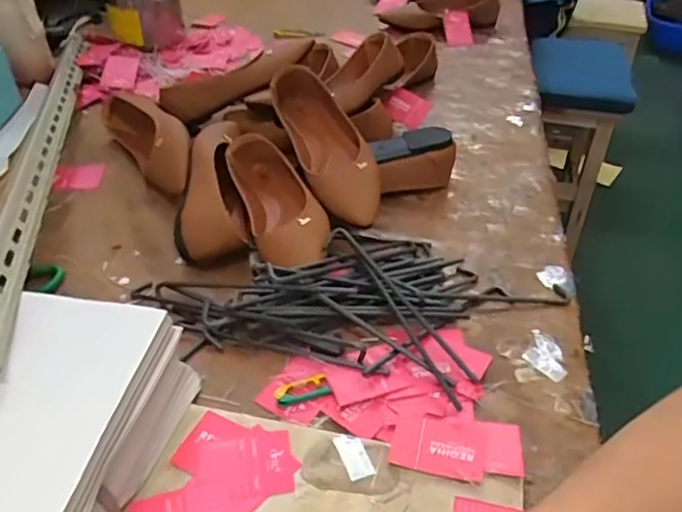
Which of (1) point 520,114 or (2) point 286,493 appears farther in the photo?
(1) point 520,114

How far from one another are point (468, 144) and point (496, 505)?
56.3 centimetres

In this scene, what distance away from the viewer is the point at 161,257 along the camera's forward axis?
2.257 ft

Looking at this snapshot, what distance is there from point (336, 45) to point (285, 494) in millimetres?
904

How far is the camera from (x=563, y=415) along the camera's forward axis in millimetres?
512

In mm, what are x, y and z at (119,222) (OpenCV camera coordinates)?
(-271, -42, 726)

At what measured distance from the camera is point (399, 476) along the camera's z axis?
460 mm

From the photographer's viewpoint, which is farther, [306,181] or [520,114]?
[520,114]

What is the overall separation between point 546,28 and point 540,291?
1362 millimetres

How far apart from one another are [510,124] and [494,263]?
32.0 centimetres

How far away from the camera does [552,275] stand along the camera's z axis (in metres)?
0.661

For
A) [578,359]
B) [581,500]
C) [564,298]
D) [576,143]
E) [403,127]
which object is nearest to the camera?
[581,500]

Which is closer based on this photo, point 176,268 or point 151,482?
point 151,482

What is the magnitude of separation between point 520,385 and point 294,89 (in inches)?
18.13

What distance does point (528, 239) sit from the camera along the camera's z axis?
71.1 cm

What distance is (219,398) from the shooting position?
52.5 cm

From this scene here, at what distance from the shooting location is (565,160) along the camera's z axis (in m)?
1.772

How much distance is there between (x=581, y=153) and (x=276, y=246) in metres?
1.399

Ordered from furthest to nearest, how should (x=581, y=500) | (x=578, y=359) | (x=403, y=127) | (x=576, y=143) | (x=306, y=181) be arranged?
(x=576, y=143)
(x=403, y=127)
(x=306, y=181)
(x=578, y=359)
(x=581, y=500)

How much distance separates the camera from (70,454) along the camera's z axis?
400 mm

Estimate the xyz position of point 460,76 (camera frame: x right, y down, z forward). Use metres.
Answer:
(0.214, -0.321, 1.059)

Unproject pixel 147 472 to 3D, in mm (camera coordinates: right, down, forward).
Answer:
(-149, 167, 455)

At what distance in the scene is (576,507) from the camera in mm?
328
